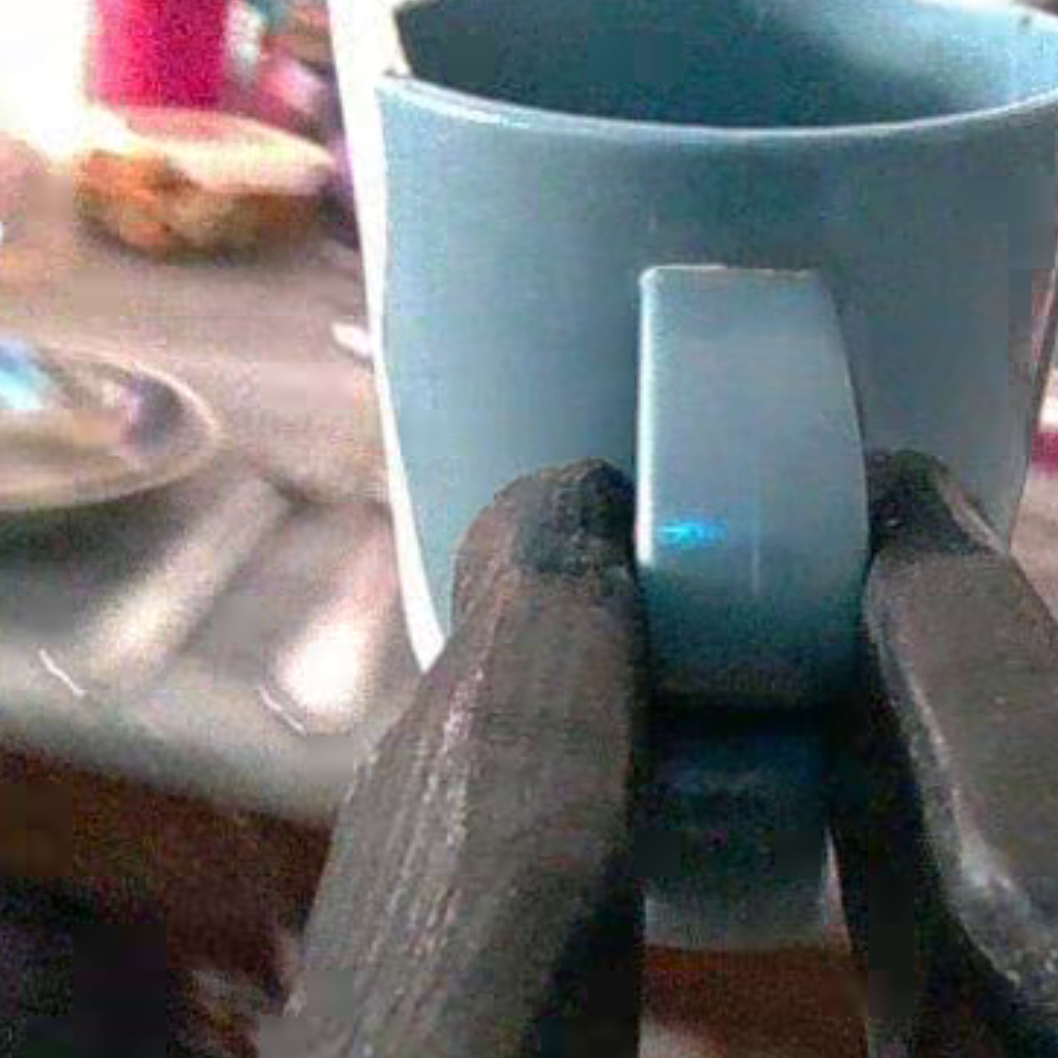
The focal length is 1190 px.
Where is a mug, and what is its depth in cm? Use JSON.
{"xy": [735, 229], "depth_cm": 9.1}
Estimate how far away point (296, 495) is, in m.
0.399
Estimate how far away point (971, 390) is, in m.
0.111
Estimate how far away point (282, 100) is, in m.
0.872
